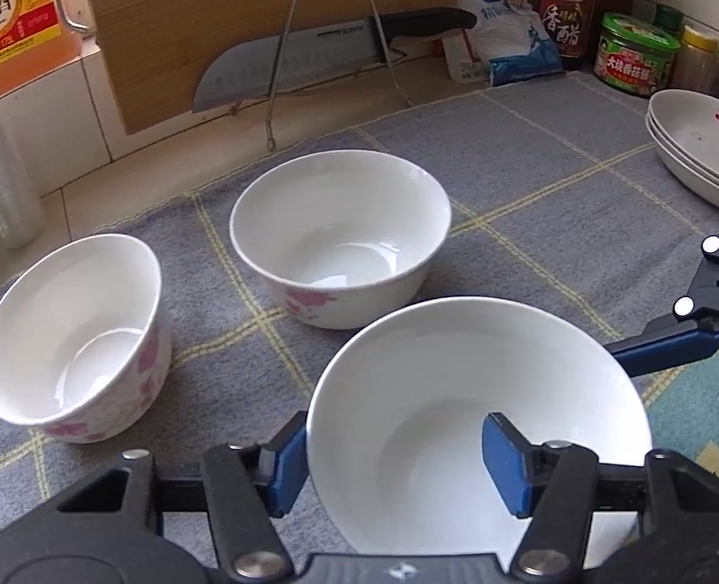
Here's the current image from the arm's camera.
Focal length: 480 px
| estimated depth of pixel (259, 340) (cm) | 25 |
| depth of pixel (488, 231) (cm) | 30 |
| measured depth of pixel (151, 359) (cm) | 19 |
